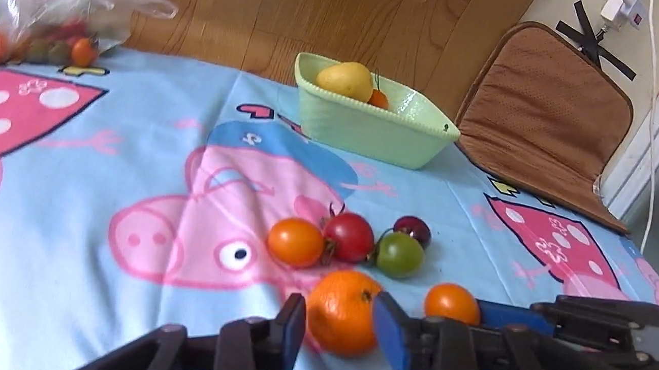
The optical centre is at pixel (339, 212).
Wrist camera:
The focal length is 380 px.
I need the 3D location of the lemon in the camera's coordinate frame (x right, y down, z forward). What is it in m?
(-0.001, -0.145, 0.396)
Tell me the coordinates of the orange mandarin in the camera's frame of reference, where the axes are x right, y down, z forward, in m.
(-0.001, 0.037, 0.161)
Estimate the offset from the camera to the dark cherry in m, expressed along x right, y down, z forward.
(0.045, 0.009, 0.258)
